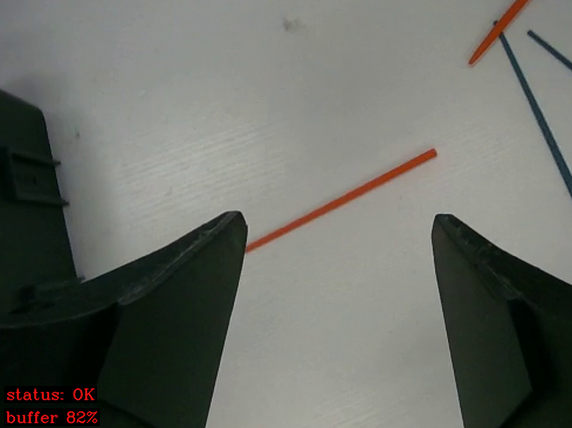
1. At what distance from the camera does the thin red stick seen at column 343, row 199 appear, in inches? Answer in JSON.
{"result_in": 14.4}
